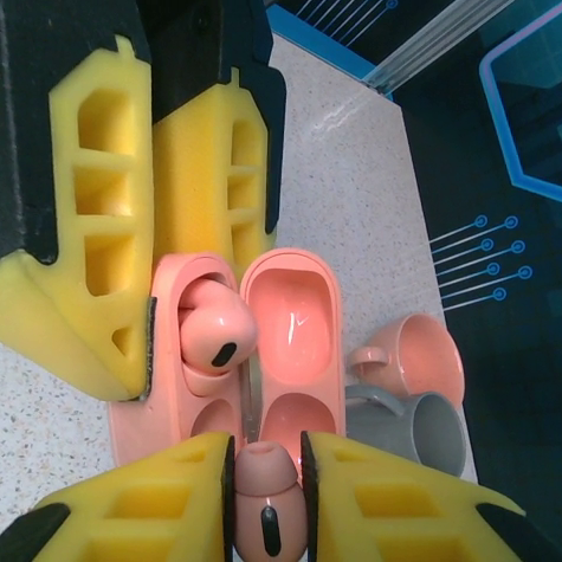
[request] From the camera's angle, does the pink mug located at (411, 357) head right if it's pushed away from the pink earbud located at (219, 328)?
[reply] yes
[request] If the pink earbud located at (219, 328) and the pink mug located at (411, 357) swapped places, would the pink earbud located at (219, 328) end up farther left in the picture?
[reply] no
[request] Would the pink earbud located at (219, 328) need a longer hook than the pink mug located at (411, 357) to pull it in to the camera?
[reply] no
